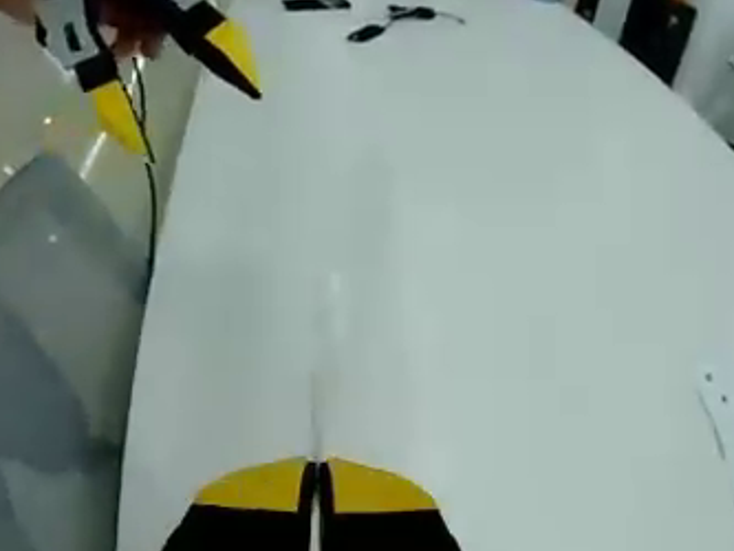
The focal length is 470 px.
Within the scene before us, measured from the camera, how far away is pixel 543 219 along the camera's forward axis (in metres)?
0.56

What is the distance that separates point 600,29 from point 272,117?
3.18 metres

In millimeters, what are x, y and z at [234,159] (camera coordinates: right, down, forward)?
(-167, -147, 563)

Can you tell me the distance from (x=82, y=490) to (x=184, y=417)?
105mm

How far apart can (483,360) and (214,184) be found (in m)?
0.36

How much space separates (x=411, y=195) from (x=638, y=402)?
0.35 m

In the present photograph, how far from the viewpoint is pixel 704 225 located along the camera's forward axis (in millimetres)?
620

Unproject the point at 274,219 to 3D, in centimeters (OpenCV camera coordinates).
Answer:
(-10.1, -6.1, 50.2)

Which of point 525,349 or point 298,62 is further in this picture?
point 298,62

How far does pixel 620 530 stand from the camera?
320mm

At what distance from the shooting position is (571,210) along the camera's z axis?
584 millimetres

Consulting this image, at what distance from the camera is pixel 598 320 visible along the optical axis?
0.47m

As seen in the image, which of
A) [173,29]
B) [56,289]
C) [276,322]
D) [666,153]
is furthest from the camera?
[666,153]

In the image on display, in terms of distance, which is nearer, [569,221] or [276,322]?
[276,322]

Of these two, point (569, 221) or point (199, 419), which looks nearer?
point (199, 419)

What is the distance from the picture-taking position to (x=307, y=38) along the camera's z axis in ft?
2.79

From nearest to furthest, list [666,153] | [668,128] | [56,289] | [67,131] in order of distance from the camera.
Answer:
1. [56,289]
2. [666,153]
3. [668,128]
4. [67,131]

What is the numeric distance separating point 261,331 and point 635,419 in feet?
1.23

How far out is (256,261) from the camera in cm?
46.1

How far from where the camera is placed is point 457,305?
0.46m

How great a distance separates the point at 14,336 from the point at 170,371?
0.14m

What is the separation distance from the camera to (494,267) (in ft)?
1.64

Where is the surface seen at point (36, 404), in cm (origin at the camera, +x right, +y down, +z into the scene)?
(-24.2, 10.3, 27.6)
